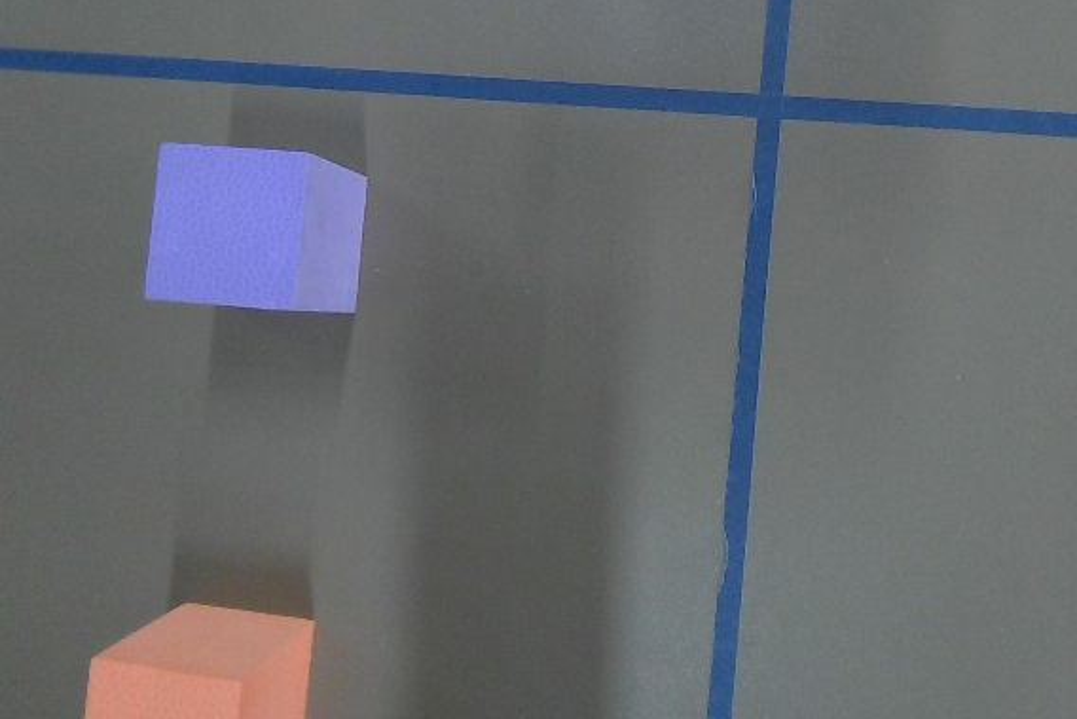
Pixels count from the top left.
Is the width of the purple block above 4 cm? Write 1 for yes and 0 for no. 1
